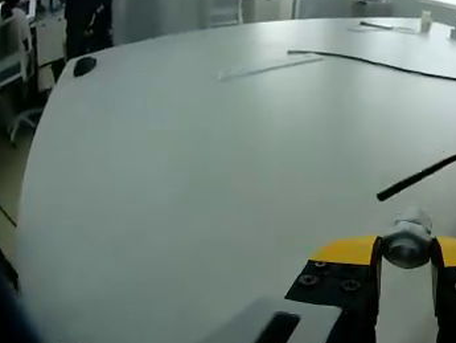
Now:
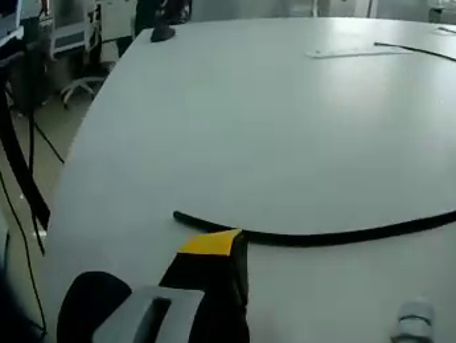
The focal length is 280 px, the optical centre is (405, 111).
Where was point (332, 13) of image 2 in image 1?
[257, 16]
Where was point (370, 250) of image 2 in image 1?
hidden
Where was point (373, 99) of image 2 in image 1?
[282, 124]
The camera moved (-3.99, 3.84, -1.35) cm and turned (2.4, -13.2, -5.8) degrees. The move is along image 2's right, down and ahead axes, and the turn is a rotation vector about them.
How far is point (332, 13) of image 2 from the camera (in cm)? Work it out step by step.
Match in image 1: (257, 16)
Lens distortion: too large to triangulate
Depth ≈ 361.0 cm
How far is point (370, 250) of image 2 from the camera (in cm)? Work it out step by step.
Match in image 1: hidden, so can't triangulate
Depth ≈ 17.9 cm
